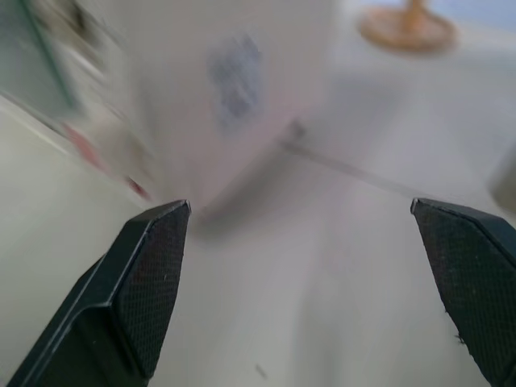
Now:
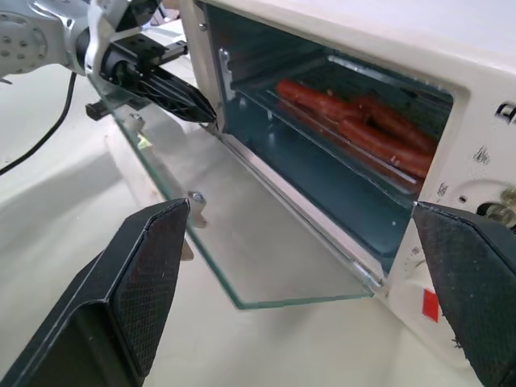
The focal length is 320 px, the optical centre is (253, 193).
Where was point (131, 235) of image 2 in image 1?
on the gripper
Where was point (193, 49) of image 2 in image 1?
out of view
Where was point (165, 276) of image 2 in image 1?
on the gripper
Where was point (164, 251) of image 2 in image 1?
on the gripper
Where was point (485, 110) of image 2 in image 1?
out of view
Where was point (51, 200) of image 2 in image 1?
out of view
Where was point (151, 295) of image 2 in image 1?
on the gripper
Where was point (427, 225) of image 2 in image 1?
on the gripper
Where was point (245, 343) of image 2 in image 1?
out of view
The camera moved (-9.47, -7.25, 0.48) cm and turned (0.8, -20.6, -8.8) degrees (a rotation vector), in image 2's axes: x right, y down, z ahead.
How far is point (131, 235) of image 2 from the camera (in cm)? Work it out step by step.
In image 1: it moves with the camera, so can't triangulate
Depth by eye ≈ 7.2 cm
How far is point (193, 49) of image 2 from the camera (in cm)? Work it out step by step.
In image 1: out of view, so can't triangulate
Depth by eye ≈ 29.0 cm
